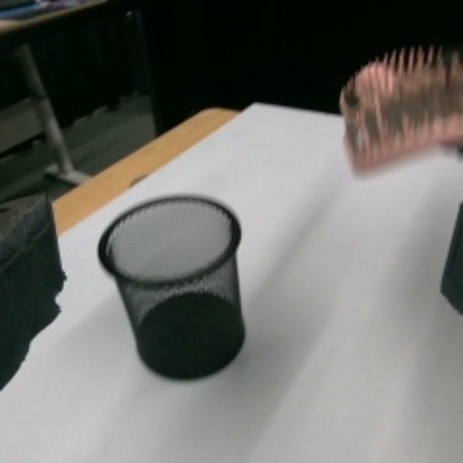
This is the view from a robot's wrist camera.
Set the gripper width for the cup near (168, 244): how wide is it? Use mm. Around 73mm
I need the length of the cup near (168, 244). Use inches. Around 5.0in
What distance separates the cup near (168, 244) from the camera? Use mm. Around 308mm
